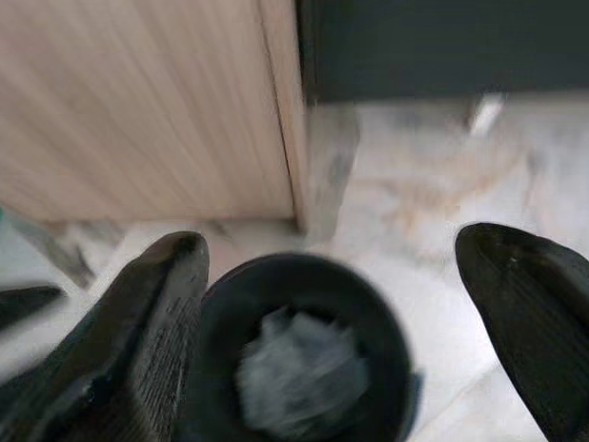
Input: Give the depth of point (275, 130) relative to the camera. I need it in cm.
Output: Roughly 48.2 cm
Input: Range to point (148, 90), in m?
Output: Roughly 0.412 m
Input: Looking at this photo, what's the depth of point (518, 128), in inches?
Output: Roughly 34.1 in
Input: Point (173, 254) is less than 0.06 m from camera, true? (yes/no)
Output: No
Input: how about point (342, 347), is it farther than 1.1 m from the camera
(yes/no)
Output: No
